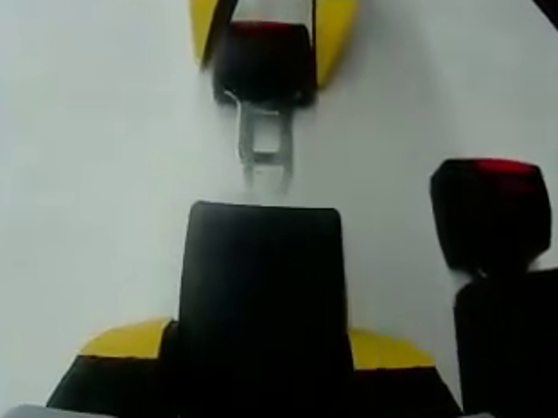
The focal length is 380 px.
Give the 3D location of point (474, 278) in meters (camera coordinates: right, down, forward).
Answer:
(0.084, 0.033, 0.149)

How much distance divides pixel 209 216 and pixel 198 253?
0.041 ft

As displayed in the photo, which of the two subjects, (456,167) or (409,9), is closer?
(456,167)

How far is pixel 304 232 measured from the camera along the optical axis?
11.4 cm

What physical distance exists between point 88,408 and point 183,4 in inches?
9.86

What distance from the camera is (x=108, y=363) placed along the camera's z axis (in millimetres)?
85

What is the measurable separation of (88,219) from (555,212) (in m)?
0.232

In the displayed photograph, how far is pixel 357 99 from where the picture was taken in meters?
0.195

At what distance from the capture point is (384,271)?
0.149 metres

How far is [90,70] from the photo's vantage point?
193 mm

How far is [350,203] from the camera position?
163 mm

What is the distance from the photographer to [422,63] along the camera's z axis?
0.218m

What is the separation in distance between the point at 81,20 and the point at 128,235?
0.178 m

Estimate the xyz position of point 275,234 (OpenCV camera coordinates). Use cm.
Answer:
(-0.1, 0.8, 11.3)

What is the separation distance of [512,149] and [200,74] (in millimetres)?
184

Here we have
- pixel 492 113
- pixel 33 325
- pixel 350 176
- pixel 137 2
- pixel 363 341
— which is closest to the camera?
pixel 363 341

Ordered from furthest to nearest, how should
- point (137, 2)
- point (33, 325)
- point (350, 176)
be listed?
1. point (137, 2)
2. point (350, 176)
3. point (33, 325)

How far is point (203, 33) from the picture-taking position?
0.613 ft

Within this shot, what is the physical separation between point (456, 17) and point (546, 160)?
0.145 m

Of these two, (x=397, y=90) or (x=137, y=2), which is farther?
(x=137, y=2)

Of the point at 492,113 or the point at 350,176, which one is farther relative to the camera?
the point at 492,113

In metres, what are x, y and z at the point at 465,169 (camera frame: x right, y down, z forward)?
(0.076, -0.014, 0.141)

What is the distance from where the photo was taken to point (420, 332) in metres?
0.137
